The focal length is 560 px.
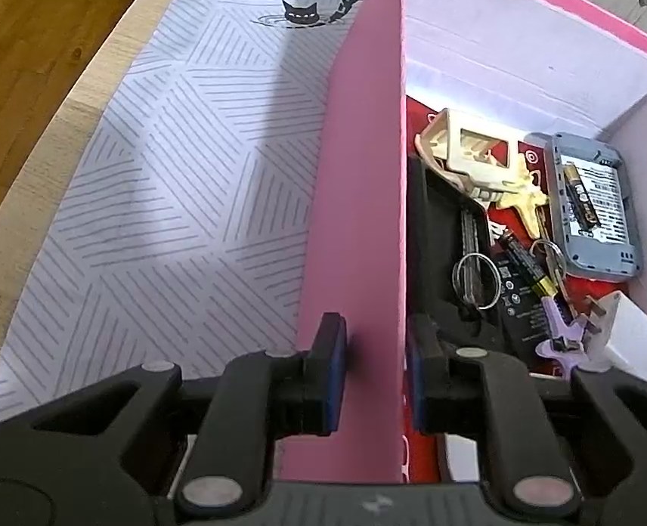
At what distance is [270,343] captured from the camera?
0.841 ft

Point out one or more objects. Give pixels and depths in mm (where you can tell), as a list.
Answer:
- small white plug [633,335]: 279 mm
- striped cloth [183,184]: 278 mm
- pink box [357,199]

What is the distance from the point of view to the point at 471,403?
0.10m

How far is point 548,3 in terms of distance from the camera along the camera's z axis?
10.79 inches

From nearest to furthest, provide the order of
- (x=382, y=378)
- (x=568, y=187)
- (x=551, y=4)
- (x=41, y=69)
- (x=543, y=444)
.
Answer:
1. (x=543, y=444)
2. (x=382, y=378)
3. (x=551, y=4)
4. (x=568, y=187)
5. (x=41, y=69)

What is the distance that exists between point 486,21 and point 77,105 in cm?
23.2

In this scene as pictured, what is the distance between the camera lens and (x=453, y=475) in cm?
21.3

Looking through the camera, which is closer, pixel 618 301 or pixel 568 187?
pixel 618 301

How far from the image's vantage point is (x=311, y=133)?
1.035 ft

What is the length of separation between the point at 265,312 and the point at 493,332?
0.10 meters

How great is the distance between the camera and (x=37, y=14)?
1.16 m

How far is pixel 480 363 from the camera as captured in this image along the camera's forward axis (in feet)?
0.31

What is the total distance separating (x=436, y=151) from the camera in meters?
0.29

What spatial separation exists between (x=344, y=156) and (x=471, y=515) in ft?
0.64

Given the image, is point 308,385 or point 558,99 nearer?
point 308,385

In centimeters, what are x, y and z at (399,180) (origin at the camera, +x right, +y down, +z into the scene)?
(2.2, -2.4, 16.2)

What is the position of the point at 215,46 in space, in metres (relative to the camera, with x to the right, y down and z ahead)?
(-0.067, -0.129, 0.323)

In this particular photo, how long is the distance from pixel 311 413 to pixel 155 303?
0.548 ft
